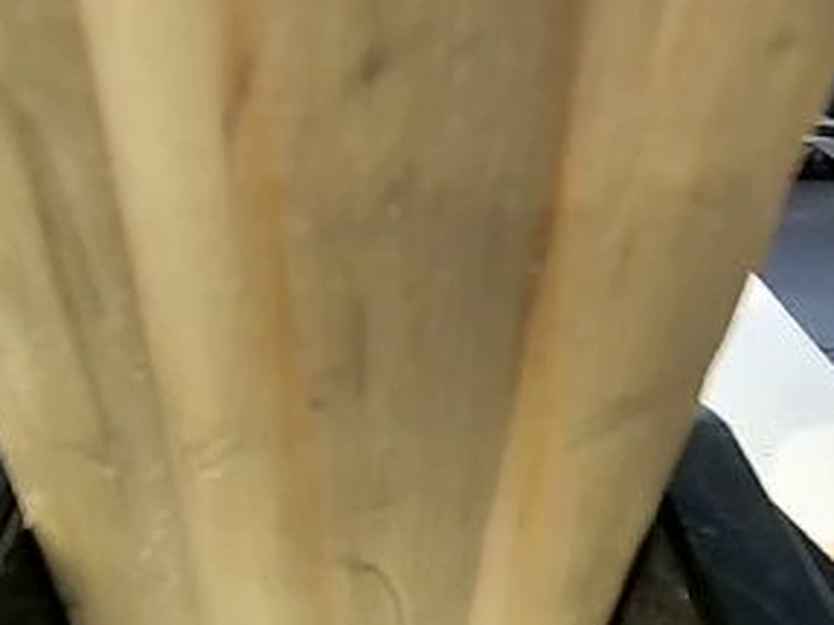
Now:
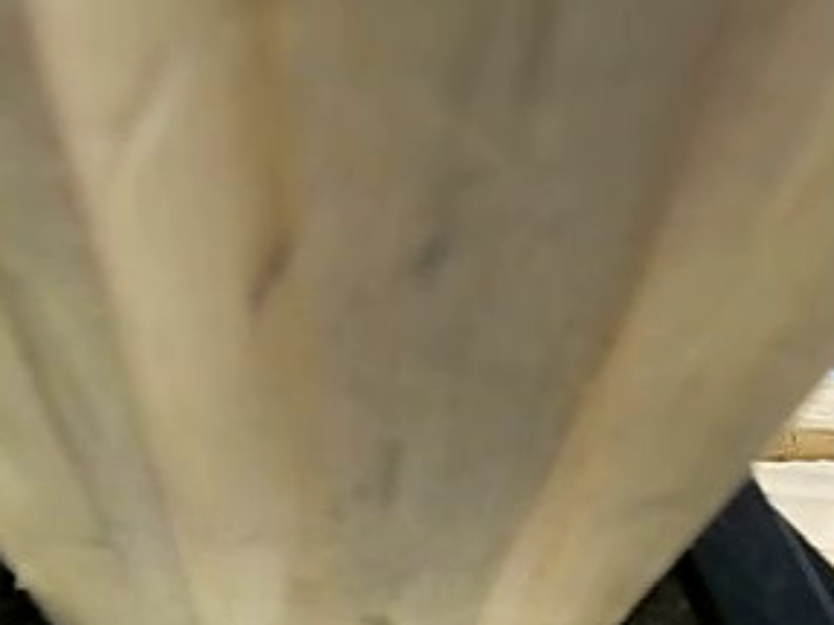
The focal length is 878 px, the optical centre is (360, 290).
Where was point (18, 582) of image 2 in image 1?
on the gripper
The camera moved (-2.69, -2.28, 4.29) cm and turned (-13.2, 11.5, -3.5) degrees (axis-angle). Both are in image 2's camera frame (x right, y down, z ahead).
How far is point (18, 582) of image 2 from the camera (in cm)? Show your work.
In image 1: it moves with the camera, so can't triangulate
Depth: about 6.5 cm
